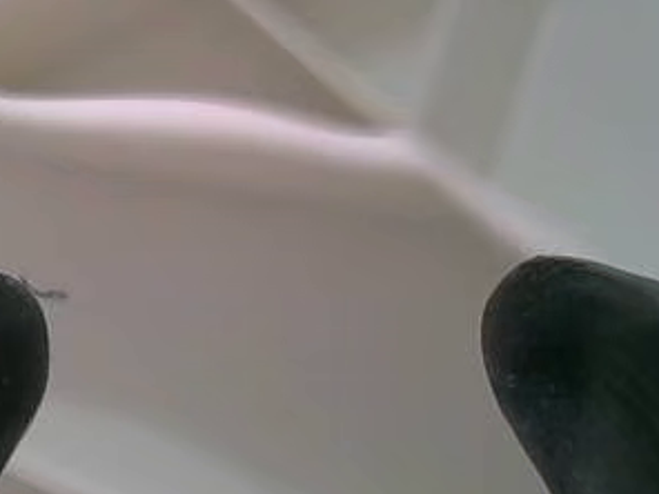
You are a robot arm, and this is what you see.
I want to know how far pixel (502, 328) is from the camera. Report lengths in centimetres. Roughly 9.6 centimetres from the viewpoint.
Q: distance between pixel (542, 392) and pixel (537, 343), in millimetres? They're about 5 millimetres apart.
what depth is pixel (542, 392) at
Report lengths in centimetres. About 9.1 centimetres.
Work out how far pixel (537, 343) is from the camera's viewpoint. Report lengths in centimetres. 9.2 centimetres, roughly.
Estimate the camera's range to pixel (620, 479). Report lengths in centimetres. It's roughly 7.9 centimetres from the lens.
